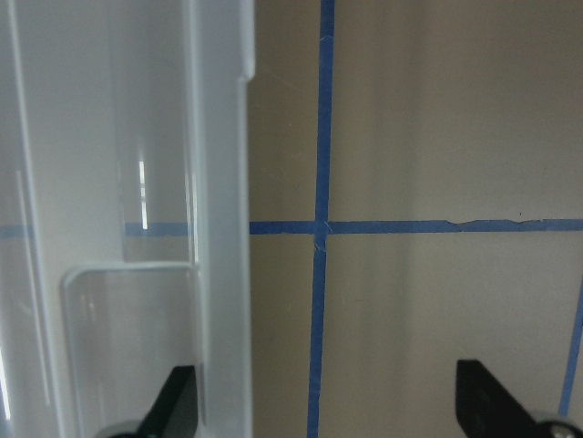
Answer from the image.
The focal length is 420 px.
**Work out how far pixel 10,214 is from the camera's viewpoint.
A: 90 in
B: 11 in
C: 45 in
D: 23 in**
B: 11 in

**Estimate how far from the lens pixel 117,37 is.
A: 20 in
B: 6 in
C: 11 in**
C: 11 in

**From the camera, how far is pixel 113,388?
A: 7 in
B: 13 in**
B: 13 in

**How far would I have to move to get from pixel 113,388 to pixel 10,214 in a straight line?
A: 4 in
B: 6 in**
B: 6 in

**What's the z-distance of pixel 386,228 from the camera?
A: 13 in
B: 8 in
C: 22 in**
A: 13 in

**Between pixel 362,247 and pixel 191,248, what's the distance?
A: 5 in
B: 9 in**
A: 5 in

